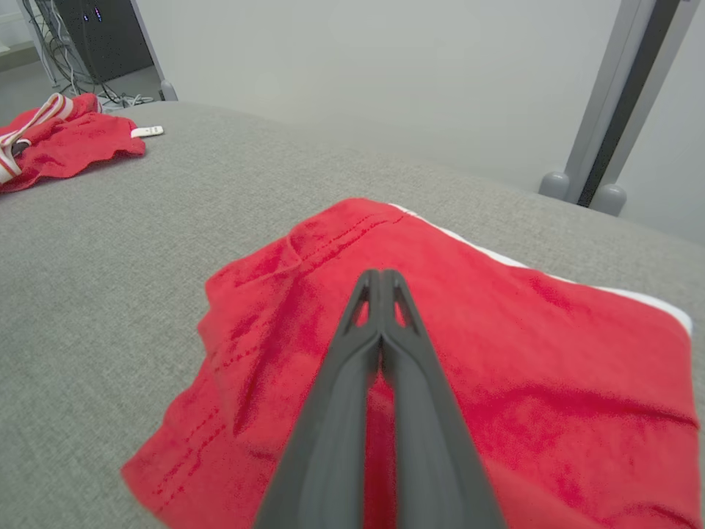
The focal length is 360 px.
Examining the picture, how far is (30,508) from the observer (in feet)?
0.453

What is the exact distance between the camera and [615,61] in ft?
1.283

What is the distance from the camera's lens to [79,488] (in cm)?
14.1

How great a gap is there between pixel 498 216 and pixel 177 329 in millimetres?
215

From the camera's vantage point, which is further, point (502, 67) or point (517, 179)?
point (517, 179)

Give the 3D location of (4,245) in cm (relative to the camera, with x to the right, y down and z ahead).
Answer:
(-24.1, -1.3, 25.9)

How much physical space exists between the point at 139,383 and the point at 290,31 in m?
0.671

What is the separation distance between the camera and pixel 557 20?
0.400 metres

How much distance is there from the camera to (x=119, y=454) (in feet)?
0.486

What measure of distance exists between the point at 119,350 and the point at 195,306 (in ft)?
0.129

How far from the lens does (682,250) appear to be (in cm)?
22.2

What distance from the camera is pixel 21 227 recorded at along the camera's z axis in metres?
0.273

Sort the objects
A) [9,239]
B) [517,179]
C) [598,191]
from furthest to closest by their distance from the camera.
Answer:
[517,179] > [598,191] > [9,239]

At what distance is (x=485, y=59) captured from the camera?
475 millimetres

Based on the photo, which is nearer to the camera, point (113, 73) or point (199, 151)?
point (199, 151)

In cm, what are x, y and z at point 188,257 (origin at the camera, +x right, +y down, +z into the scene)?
(-10.1, -0.5, 23.0)

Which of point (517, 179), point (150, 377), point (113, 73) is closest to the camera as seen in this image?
point (150, 377)

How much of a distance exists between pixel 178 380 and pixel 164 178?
0.203 m

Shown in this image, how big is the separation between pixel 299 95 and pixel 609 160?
562mm

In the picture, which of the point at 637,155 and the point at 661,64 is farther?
the point at 637,155

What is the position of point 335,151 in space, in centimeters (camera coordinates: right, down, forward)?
(-1.6, -10.8, 34.4)

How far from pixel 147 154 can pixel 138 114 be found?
145mm

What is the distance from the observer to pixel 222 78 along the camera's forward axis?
0.837m
